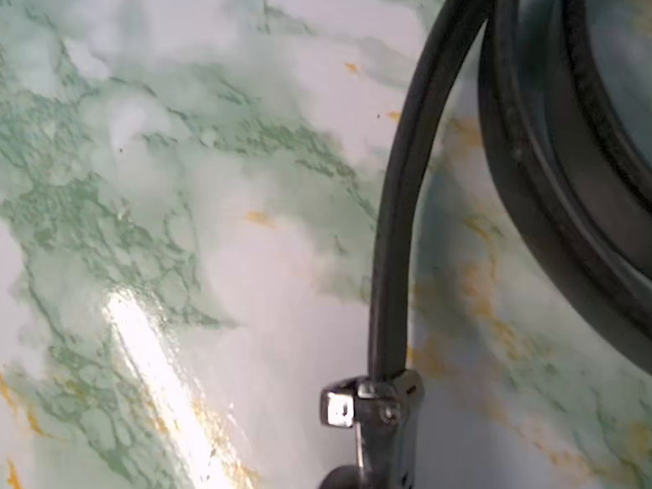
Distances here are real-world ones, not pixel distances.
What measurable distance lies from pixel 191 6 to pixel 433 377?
13.3 centimetres

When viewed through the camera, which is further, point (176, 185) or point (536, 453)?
point (176, 185)

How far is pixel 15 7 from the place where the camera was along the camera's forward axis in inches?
7.79

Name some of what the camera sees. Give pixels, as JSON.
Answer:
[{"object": "coil", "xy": [529, 177]}]

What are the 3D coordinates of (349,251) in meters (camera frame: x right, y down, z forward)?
(0.007, 0.002, 0.160)

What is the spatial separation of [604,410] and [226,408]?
98 mm

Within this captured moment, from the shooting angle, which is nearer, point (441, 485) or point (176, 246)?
point (441, 485)

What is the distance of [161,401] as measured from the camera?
0.160 m

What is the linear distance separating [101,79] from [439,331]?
0.132m

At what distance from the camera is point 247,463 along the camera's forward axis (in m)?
0.153

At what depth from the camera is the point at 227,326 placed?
0.161 meters

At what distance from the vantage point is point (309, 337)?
0.157 metres

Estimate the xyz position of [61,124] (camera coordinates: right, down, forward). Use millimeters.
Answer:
(-88, -37, 185)

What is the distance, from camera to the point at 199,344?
16.2 cm

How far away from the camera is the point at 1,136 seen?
18.8cm

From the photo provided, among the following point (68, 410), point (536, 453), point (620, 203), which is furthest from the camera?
point (68, 410)

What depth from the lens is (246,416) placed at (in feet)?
0.510
